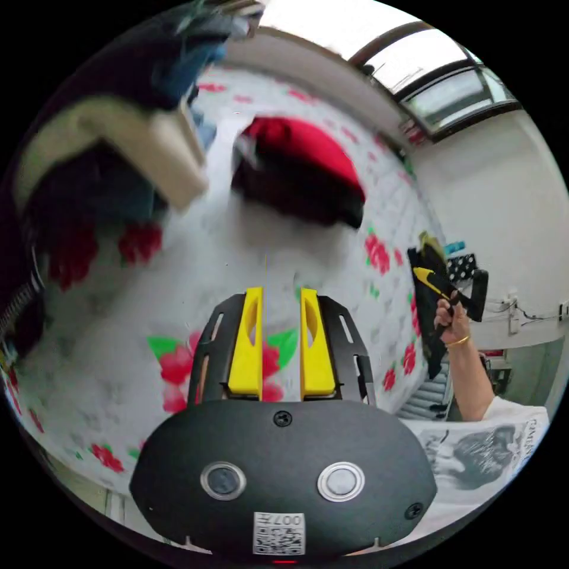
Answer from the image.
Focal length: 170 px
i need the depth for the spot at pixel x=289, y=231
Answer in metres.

0.391 metres.

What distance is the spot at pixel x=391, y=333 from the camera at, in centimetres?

52.4 centimetres.

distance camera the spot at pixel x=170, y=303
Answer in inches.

9.8 inches.

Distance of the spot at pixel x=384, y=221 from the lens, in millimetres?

648 millimetres.

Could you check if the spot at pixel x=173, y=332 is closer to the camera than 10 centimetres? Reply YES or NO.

NO.

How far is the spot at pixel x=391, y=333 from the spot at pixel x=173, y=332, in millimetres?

644 millimetres.

